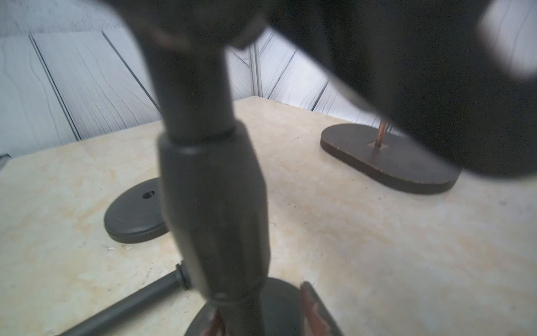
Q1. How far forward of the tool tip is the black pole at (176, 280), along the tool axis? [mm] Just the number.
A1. 46

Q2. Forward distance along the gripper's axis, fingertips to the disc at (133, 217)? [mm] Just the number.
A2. 119

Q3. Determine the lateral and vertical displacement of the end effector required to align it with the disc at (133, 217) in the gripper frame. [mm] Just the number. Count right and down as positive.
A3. [-160, 52]

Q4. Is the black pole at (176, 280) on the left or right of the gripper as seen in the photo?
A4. left

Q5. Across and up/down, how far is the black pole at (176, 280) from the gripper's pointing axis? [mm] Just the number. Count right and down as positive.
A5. [-78, 58]

